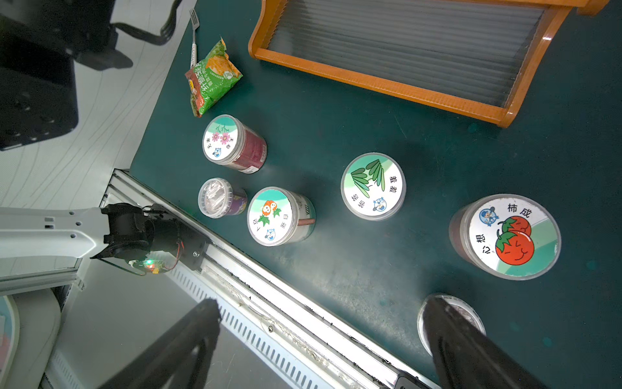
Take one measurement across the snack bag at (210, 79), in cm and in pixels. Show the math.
Actual span ≈ 9.5 cm
Edges: (196, 65), (224, 94)
Span in the image = √((224 − 196)² + (94 − 65)²) = 40 px
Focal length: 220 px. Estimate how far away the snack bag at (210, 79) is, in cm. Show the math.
Distance from the camera = focal length × actual span ÷ span in the image = 220 × 9.5 ÷ 40 = 52.2 cm
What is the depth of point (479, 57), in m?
0.344
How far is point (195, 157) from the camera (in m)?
0.526
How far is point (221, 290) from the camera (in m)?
0.435
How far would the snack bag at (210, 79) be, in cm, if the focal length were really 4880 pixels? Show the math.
Distance from the camera = focal length × actual span ÷ span in the image = 4880 × 9.5 ÷ 40 = 1159.0 cm
